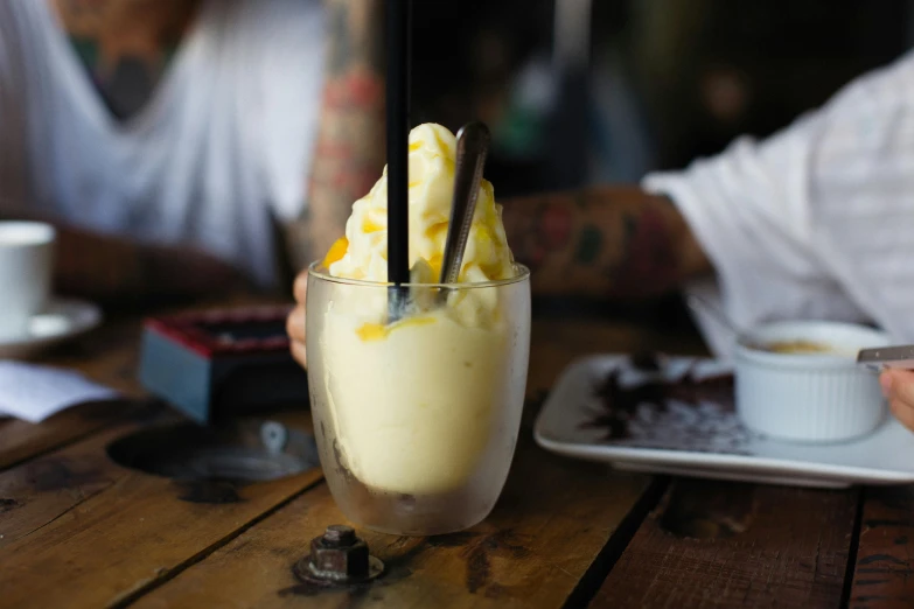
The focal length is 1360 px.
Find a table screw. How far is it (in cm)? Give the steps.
Position in the image: (339, 559)
Opposite edges: (295, 564), (379, 560)
Apparent size = √((379 − 295)² + (564 − 560)²) = 84 px
Real size ≈ 3.4 cm
Depth = focal length × real size / apparent size = 1360 × 3.4 / 84 = 55.0 cm
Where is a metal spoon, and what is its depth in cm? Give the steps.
Position in the image: (464, 197)
Opposite edges: (442, 300), (478, 123)
Apparent size = √((478 − 442)² + (300 − 123)²) = 181 px
Real size ≈ 7.3 cm
Depth = focal length × real size / apparent size = 1360 × 7.3 / 181 = 54.9 cm
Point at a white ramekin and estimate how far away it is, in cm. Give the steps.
Position in the image: (809, 383)
Opposite edges: (735, 378), (879, 387)
Apparent size = √((879 − 735)² + (387 − 378)²) = 144 px
Real size ≈ 7.4 cm
Depth = focal length × real size / apparent size = 1360 × 7.4 / 144 = 69.9 cm
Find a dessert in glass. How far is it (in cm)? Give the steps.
Position in the image: (419, 363)
Opposite edges: (412, 531), (430, 125)
Apparent size = √((430 − 412)² + (531 − 125)²) = 406 px
Real size ≈ 17.2 cm
Depth = focal length × real size / apparent size = 1360 × 17.2 / 406 = 57.6 cm
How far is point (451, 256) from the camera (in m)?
0.564
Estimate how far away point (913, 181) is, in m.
0.927
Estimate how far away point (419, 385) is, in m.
0.561
